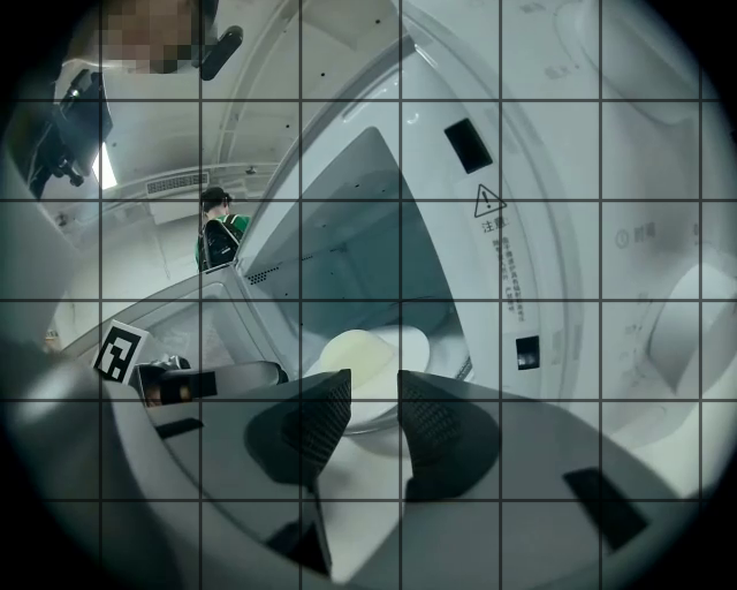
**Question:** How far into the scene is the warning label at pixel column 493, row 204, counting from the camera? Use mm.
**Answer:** 58 mm

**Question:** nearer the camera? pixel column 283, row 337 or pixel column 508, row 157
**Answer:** pixel column 508, row 157

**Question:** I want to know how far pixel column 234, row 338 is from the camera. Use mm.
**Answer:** 223 mm

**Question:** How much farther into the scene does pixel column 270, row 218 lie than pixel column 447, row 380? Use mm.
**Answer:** 60 mm

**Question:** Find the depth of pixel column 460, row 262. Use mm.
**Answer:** 75 mm

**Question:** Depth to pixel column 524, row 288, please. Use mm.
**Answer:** 61 mm

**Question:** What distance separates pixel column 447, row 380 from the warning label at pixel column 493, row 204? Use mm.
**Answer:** 89 mm

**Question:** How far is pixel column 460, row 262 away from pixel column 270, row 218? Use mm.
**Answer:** 160 mm

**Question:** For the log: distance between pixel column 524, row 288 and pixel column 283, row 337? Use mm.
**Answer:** 311 mm

